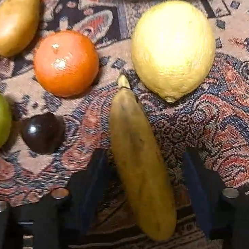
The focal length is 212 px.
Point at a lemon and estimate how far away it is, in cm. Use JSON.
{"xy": [174, 49], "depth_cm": 10.9}
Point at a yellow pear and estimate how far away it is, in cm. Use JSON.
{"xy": [15, 22], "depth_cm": 14.0}
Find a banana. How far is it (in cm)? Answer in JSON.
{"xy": [141, 163], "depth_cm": 10.3}
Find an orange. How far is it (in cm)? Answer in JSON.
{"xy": [66, 62], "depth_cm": 12.2}
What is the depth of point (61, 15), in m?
0.18
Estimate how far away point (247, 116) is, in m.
0.14
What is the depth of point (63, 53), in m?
0.12
